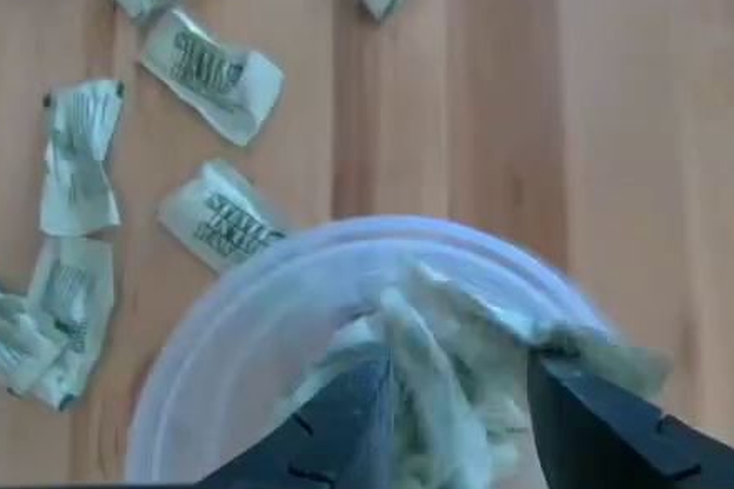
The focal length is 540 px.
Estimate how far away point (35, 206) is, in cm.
20.6
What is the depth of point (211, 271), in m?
0.201
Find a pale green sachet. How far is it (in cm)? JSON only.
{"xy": [219, 75], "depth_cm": 20.7}
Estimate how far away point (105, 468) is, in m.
0.193
